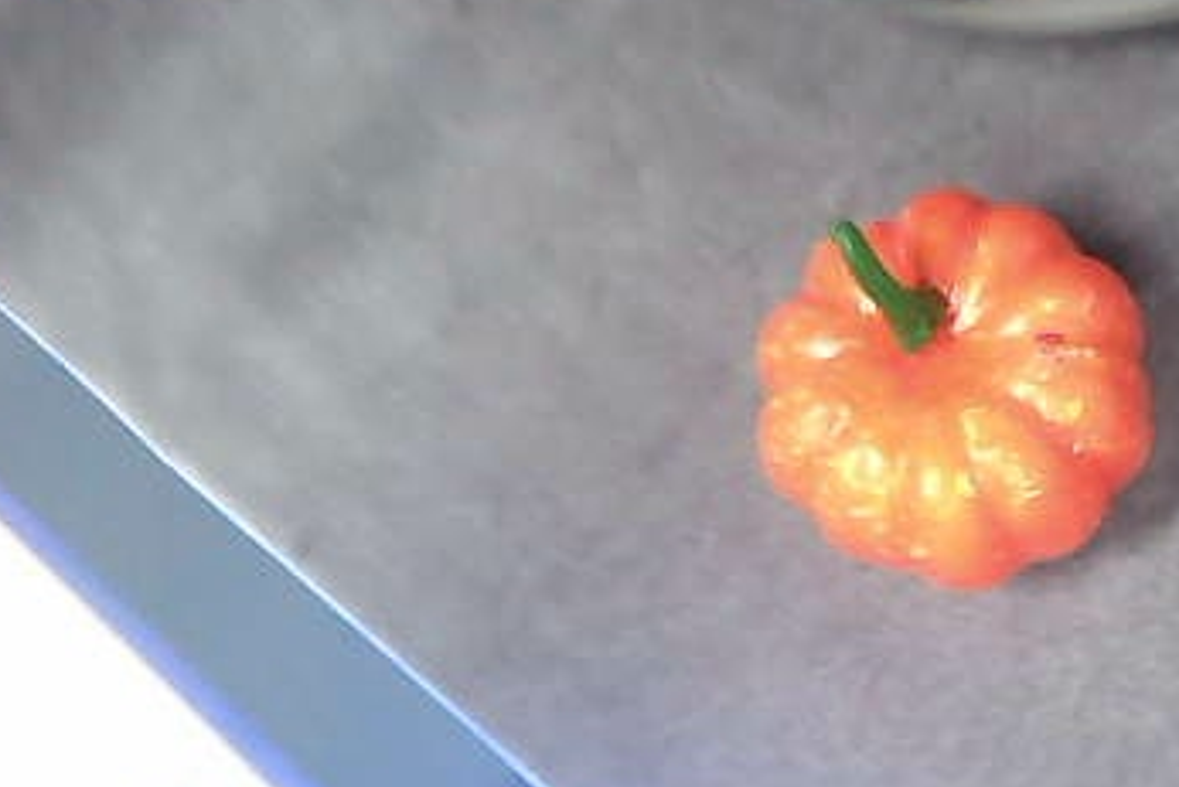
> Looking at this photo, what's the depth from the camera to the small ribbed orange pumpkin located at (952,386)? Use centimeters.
30.2 centimeters
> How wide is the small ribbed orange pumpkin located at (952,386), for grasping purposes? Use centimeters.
8.0 centimeters
